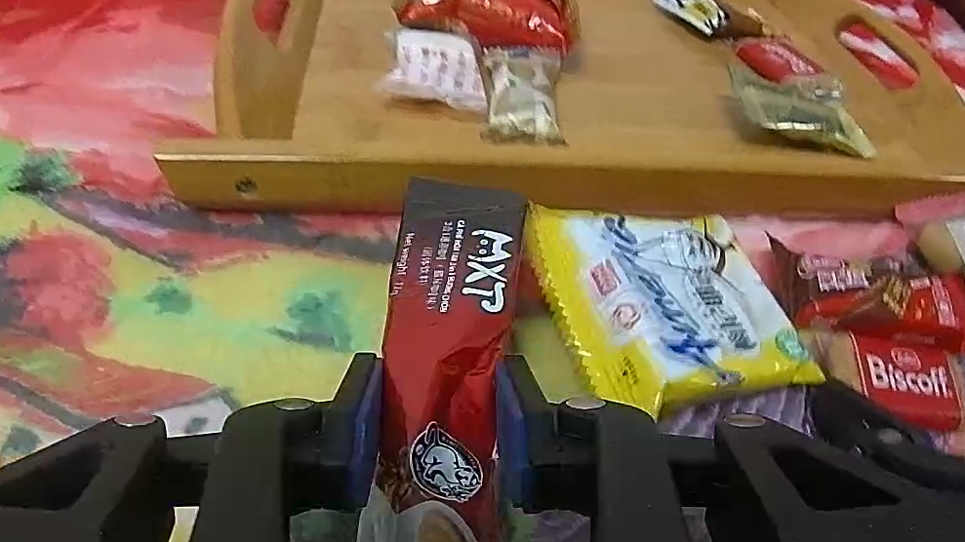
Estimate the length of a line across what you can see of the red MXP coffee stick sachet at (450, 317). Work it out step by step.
Real span ≈ 6.1 cm
Opposite edges: (436, 501), (461, 186)
Span in the image = √((461 − 436)² + (501 − 186)²) = 316 px
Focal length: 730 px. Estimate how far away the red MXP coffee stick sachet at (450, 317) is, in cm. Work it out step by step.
Distance = focal length × real span / span in the image = 730 × 6.1 / 316 = 14.1 cm
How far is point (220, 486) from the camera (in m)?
0.08
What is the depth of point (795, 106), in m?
0.30
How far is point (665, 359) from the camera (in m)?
0.19
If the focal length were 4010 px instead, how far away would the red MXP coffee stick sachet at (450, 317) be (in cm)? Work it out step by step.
Distance = focal length × real span / span in the image = 4010 × 6.1 / 316 = 77.4 cm
